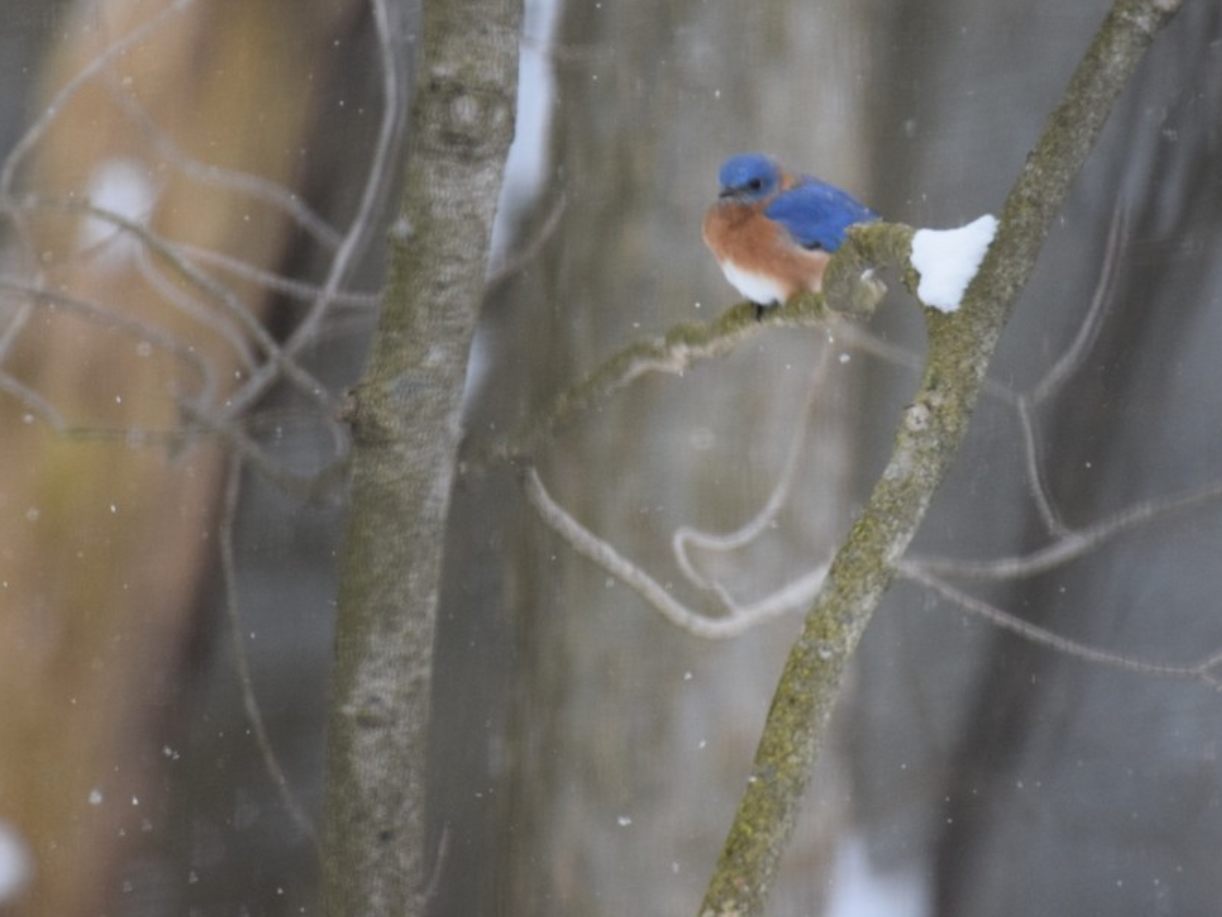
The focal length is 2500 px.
Q: From this photo, how wide is the eastern bluebird near 776,227, in metres? Format: JSON
A: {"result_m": 0.08}
Q: narrower than 0.03 m, the bare twig near 662,593? Format: JSON
A: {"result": true}
